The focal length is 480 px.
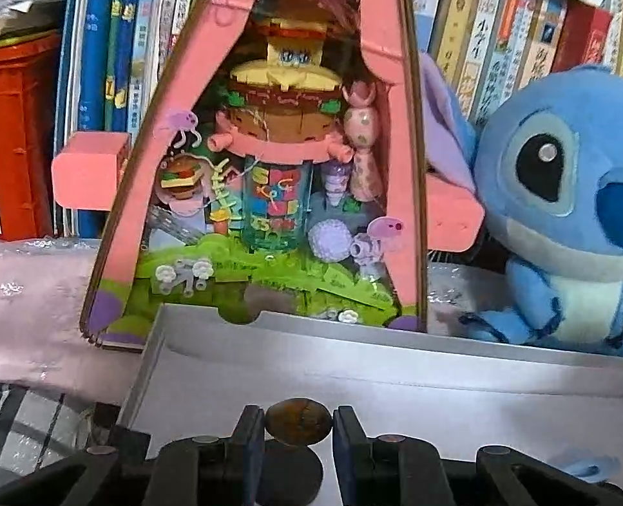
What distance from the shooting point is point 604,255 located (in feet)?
0.731

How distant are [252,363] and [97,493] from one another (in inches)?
6.29

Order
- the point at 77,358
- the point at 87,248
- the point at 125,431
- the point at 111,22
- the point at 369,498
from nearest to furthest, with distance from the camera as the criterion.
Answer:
the point at 369,498
the point at 125,431
the point at 77,358
the point at 111,22
the point at 87,248

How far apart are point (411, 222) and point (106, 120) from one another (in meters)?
0.198

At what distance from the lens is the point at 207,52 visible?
0.161 metres

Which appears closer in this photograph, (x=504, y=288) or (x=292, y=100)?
(x=292, y=100)

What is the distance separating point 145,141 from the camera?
0.178 meters

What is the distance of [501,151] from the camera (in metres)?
0.239

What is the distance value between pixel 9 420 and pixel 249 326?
12.0 centimetres

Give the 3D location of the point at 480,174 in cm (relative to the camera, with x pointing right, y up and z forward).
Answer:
(9.3, 4.5, 25.2)

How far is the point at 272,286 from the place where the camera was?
22.9cm

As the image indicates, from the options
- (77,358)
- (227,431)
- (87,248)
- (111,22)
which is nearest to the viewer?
(227,431)

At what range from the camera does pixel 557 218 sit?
22.3 cm

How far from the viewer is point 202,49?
6.31 inches

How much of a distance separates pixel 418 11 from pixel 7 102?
275 mm

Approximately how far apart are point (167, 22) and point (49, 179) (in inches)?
5.01

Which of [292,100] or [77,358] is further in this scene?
[77,358]

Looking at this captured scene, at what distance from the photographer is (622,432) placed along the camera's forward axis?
232 mm

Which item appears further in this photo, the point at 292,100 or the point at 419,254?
the point at 419,254

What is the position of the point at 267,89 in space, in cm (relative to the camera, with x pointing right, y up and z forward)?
(-1.8, 6.8, 19.3)

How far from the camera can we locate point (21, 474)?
146 millimetres

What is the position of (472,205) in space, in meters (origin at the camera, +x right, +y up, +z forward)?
(0.086, 0.027, 0.249)

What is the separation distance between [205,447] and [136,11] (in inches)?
9.77
